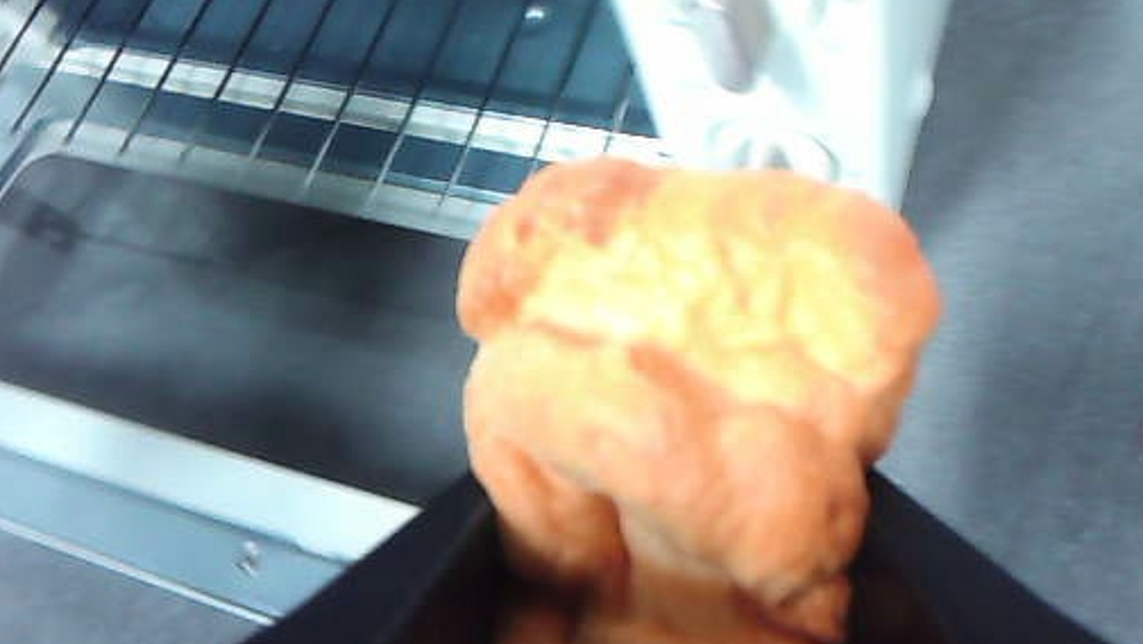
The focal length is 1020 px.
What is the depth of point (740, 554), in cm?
9.2
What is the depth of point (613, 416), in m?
0.093
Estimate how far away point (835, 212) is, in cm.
10.3
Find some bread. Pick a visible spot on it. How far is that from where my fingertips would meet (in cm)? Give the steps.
Where the fingertips would meet: pixel (674, 484), depth ≈ 12.3 cm
Bread: pixel (701, 339), depth ≈ 9.7 cm
Forward = object depth − fingertip depth = 9.7 − 12.3 = -2.6 cm
Right of the fingertips ≈ 0.2 cm
Down from the fingertips ≈ -2.0 cm
Straight-line distance = √(forward² + right² + down²) = √((-2.6)² + 0.2² + (-2.0)²) = 3.3 cm
